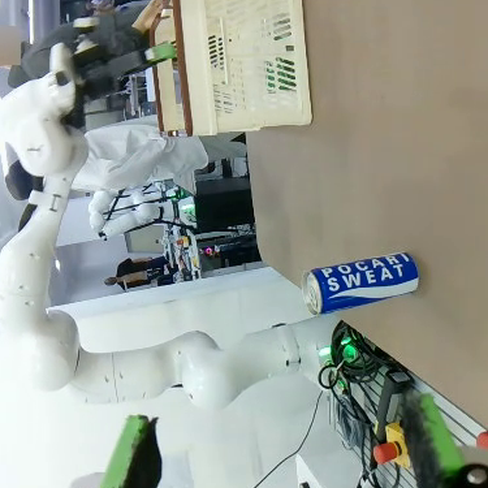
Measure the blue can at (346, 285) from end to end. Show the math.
True size ≈ 13.8 cm
Edges: (303, 294), (418, 272)
Size in the image = √((418 − 303)² + (294 − 272)²) = 117 px
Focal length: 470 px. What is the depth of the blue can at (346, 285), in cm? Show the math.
Depth = focal length × true size / size in the image = 470 × 13.8 / 117 = 55.4 cm
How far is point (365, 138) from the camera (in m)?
0.590
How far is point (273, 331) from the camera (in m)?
1.049
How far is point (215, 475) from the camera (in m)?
2.262
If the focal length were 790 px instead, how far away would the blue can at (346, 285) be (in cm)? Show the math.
Depth = focal length × true size / size in the image = 790 × 13.8 / 117 = 93.2 cm
